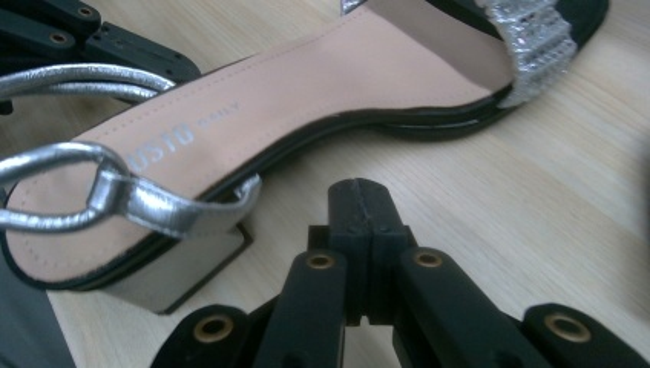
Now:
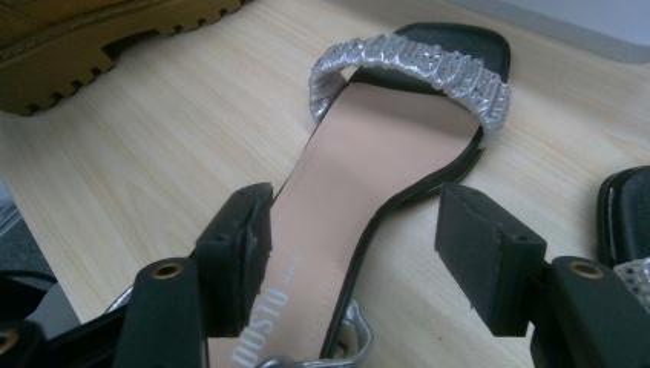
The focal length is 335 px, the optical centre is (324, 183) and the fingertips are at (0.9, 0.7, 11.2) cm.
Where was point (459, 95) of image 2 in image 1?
[501, 21]
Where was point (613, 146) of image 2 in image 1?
out of view
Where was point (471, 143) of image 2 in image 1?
[492, 96]
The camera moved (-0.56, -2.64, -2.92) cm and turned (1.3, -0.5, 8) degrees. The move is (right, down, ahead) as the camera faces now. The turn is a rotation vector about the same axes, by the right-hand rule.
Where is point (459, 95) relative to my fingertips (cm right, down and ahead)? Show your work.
Match in image 1: (501, 21)
Lens distortion: small
With the camera's turn undone = (501, 21) rotated by (-1.3, 0.5, -8) degrees = (479, 7)
Parallax in y = 7 - 95 = -88 px
Pixels from centre = 7 - 183 = -176 px
Depth = (focal length × move down - pixels from centre × move ahead) / parallax = (335 × (-2.64) - (-176) × (-2.92)) / (-88) = (-884.4 - 513.92) / (-88) = -1398.32 / (-88) = 15.9 cm
Right of the camera = (x - centre x) × depth / focal length = (459 - 324) × 15.9 / 335 = 6.4 cm
Down from the camera = (y - centre y) × depth / focal length = (95 - 183) × 15.9 / 335 = -4.2 cm
Offset = (right, down, depth) - fingertips = (6.4, -4.2, 15.9) - (0.9, 0.7, 11.2) = (5.5, -4.9, 4.7) cm
Is that point where the fingertips would close? no
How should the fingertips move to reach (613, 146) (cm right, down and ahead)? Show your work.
Match in image 1: out of view, so can't triangulate
Estimated depth ≈ 16.4 cm
Right of the camera ≈ 14.4 cm
Down from the camera ≈ -1.9 cm
Offset = (right, down, depth) - fingertips = (14.4, -1.9, 16.4) - (0.9, 0.7, 11.2) = (13.5, -2.6, 5.2) cm
Is that point where the fingertips would close? no
